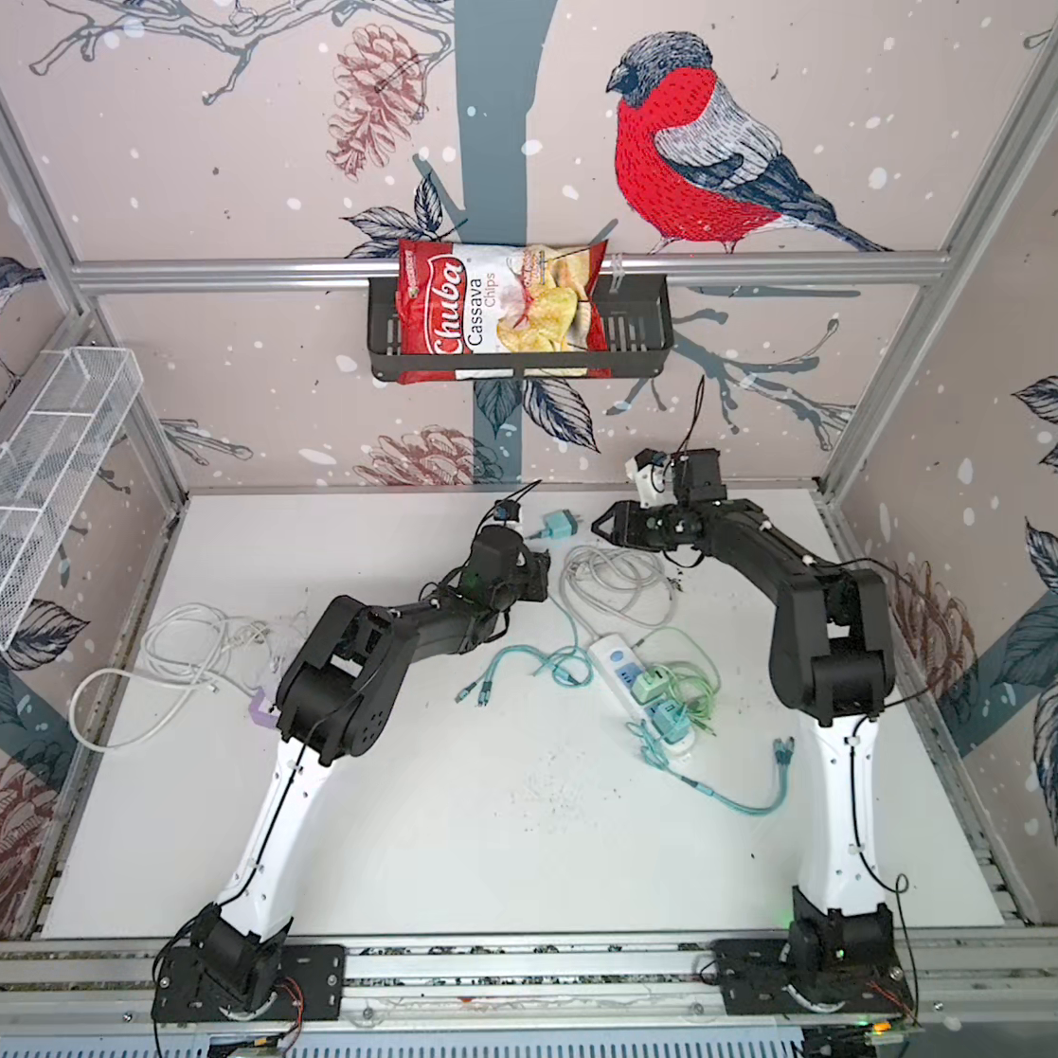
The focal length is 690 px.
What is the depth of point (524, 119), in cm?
85.5
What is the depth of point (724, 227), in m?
0.954
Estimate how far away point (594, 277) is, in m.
0.914
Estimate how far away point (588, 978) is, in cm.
75.9
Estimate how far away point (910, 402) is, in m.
1.102
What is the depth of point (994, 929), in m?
0.792
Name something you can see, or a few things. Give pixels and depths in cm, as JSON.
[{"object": "white wire mesh shelf", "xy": [24, 491], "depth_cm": 81.1}, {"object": "red cassava chips bag", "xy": [453, 297], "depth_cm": 90.8}]
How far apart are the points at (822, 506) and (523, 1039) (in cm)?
100.6
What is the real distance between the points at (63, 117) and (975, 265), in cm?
119.5
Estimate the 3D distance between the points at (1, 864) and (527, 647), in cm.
71.0
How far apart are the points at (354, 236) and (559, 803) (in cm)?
80.5
